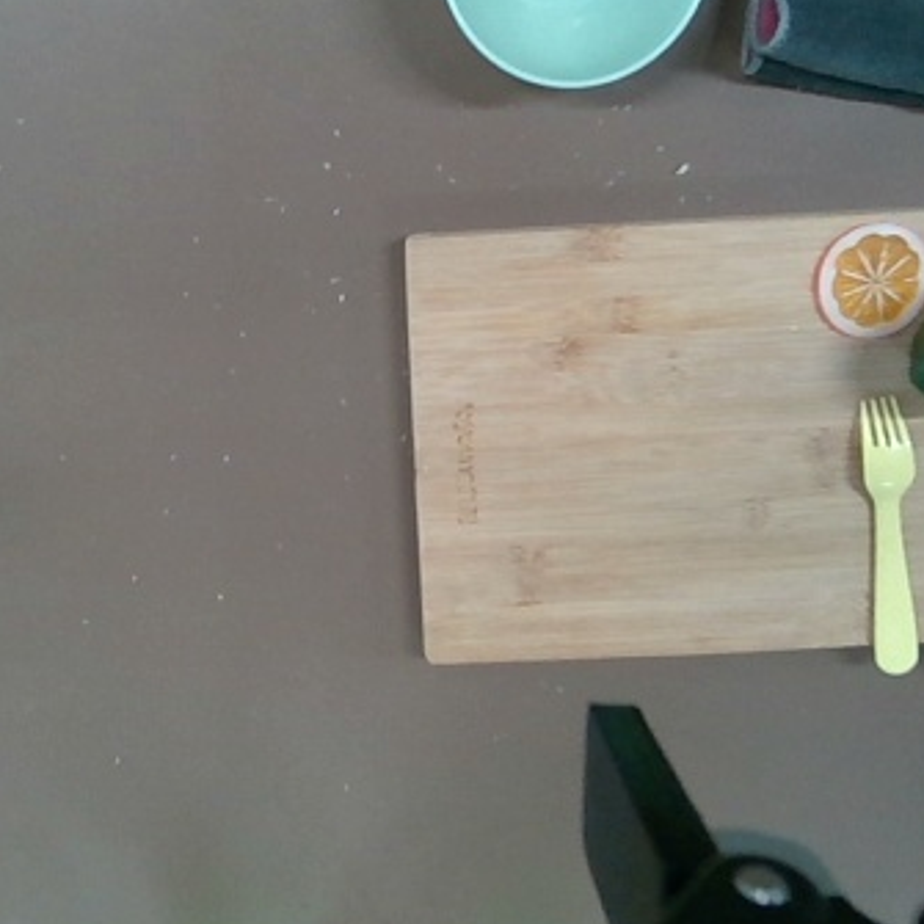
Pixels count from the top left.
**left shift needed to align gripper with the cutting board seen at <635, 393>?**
no

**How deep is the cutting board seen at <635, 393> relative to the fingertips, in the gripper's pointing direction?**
38.5 centimeters

